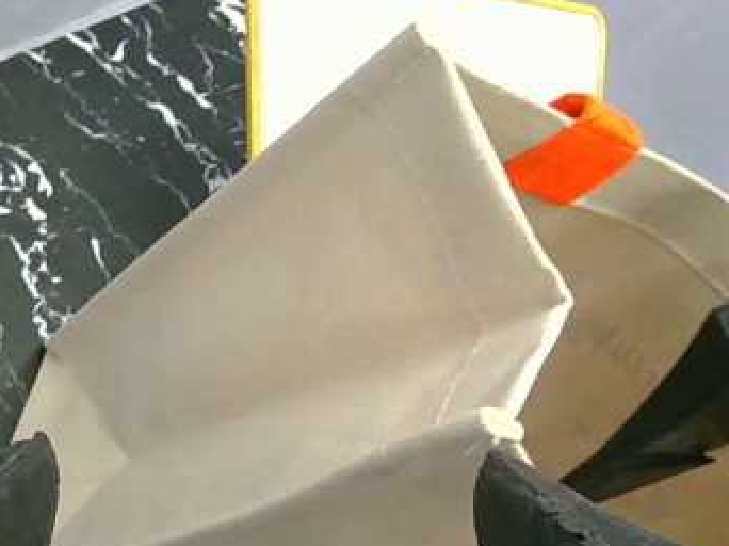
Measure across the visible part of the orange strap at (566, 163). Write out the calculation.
Actual size ≈ 3.4 cm
Endpoints: (541, 197), (610, 108)
Size in pixels = sqrt((610 - 541)^2 + (197 - 108)^2) = 113 px
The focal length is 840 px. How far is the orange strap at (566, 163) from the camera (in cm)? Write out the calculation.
Depth = focal length * actual size / size in pixels = 840 * 3.4 / 113 = 25.3 cm
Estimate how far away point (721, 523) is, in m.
0.35
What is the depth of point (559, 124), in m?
0.25
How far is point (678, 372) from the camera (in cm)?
27.9
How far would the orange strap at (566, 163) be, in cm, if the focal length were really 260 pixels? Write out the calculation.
Depth = focal length * actual size / size in pixels = 260 * 3.4 / 113 = 7.8 cm
